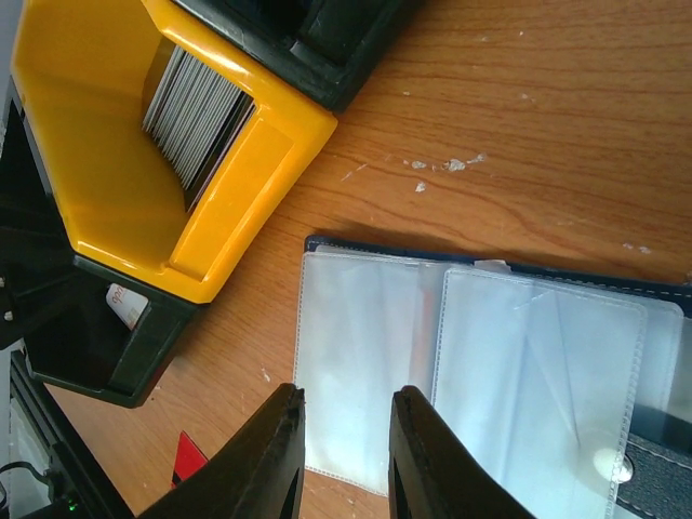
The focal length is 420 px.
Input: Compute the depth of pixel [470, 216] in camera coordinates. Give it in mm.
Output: 156
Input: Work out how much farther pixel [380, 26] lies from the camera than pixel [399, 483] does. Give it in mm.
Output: 57
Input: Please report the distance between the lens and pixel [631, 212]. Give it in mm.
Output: 124
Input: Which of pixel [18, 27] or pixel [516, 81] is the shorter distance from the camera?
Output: pixel [516, 81]
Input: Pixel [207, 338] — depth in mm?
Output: 274
